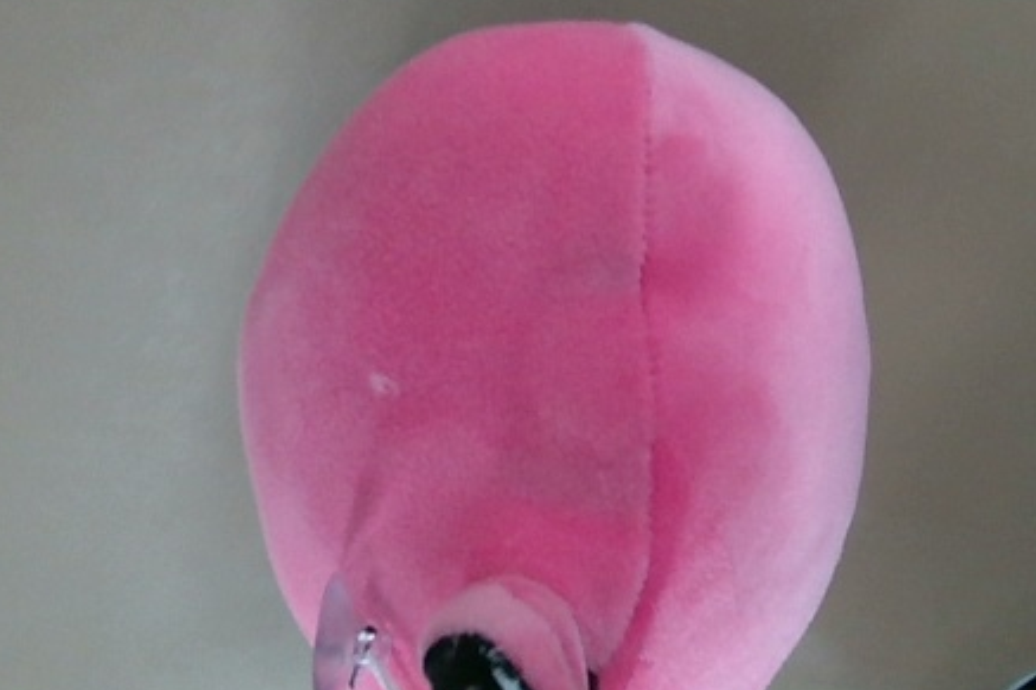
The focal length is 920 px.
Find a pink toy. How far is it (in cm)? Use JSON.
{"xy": [558, 359], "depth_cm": 15.9}
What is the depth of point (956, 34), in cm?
45.2
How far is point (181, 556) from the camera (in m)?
0.673
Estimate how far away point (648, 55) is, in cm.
15.7
